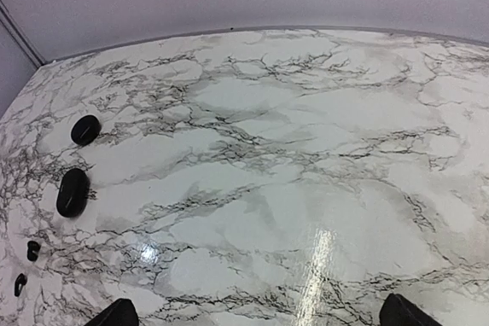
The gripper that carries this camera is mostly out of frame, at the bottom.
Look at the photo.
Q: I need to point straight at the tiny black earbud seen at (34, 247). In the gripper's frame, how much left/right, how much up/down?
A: left 0.28 meters; down 0.13 meters
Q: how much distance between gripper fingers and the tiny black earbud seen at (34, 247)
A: 0.35 meters
